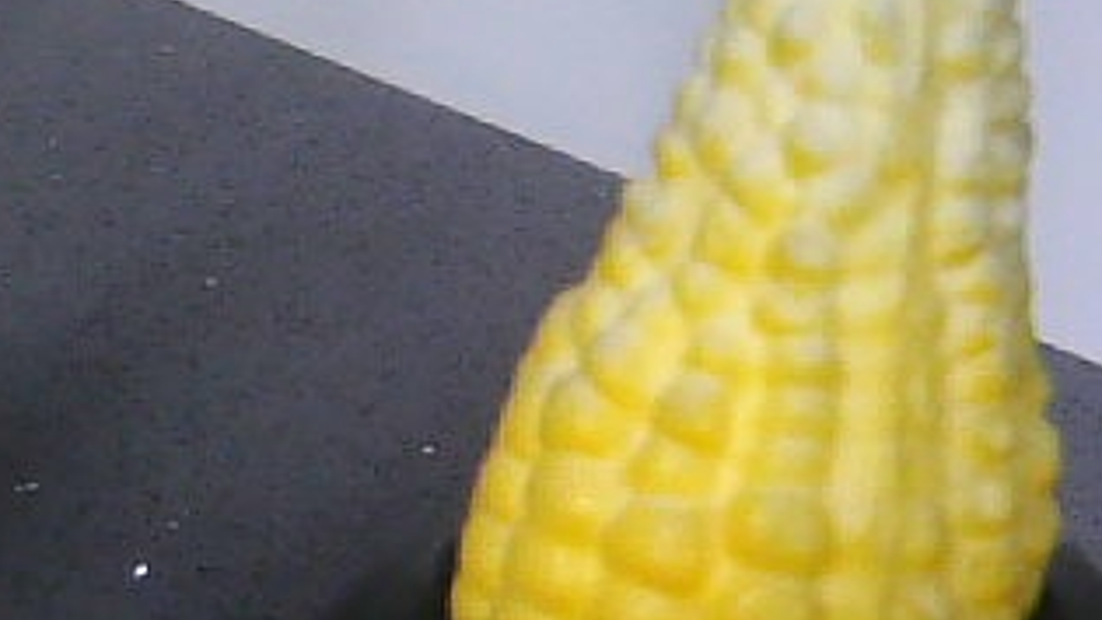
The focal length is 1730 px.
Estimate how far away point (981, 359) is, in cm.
9.9
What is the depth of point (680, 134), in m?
0.103
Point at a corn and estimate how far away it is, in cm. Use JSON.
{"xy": [764, 516], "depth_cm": 9.1}
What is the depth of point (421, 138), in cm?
79.4
